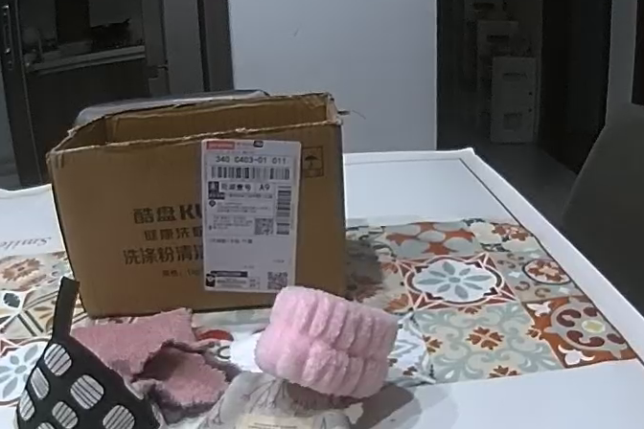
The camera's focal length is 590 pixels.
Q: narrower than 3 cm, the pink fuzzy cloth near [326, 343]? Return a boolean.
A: false
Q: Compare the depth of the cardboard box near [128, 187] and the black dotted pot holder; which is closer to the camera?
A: The black dotted pot holder is the nearer one.
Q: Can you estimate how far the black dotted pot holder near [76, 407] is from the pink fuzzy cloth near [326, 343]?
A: I'd say 14.5 cm.
